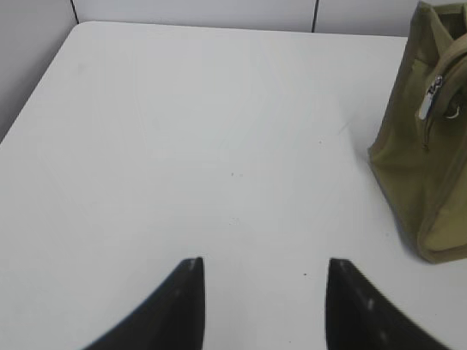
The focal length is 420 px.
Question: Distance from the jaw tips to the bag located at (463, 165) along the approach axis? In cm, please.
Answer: 21.8 cm

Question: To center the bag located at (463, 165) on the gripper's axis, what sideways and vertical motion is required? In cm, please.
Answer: right 16.1 cm; down 4.0 cm

